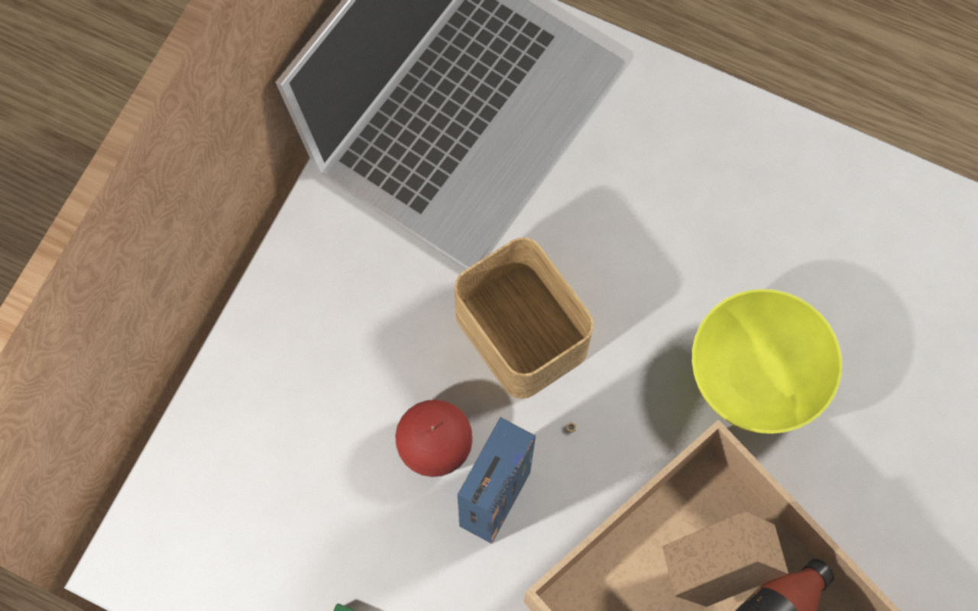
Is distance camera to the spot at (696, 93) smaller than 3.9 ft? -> No.
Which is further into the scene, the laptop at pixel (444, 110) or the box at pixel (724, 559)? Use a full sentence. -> Comparing how far the laptop at pixel (444, 110) and the box at pixel (724, 559) are from the camera, the farther is the laptop.
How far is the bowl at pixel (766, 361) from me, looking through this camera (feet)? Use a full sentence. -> The range from the camera to the bowl at pixel (766, 361) is 5.5 ft.
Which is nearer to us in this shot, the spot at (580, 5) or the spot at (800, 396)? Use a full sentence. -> Comparing the spot at (580, 5) with the spot at (800, 396), the nearer to the camera is the spot at (800, 396).
